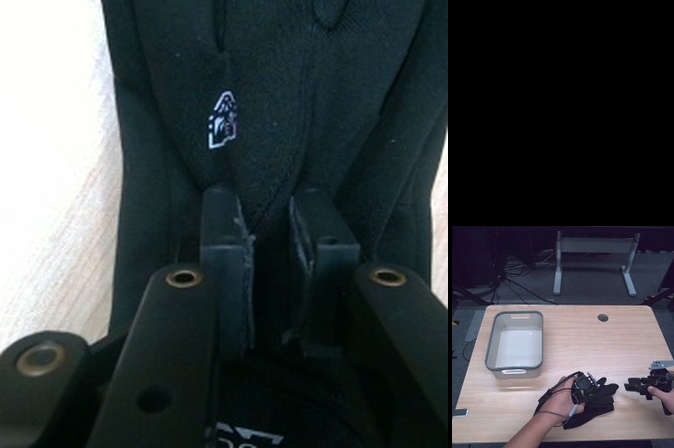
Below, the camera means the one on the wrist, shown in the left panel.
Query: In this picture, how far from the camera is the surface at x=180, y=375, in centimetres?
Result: 5.4cm
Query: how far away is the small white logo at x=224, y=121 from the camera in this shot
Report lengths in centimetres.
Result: 9.9cm
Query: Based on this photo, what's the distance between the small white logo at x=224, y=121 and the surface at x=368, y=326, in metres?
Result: 0.057m
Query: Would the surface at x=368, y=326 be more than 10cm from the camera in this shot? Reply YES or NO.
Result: NO
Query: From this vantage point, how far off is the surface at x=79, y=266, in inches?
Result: 4.6in
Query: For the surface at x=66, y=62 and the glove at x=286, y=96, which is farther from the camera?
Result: The surface at x=66, y=62
